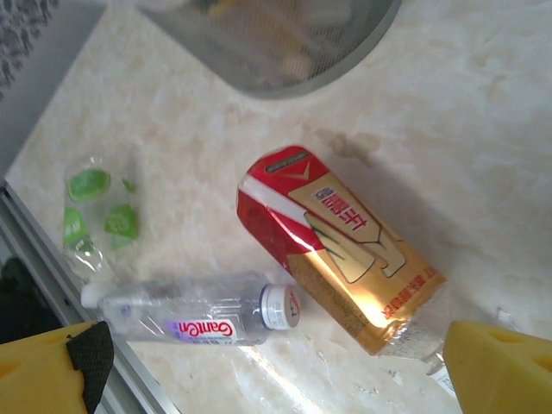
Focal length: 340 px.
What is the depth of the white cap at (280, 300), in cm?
24.0
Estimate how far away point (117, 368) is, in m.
0.341
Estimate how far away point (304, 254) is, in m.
0.207
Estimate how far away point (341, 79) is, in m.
0.307
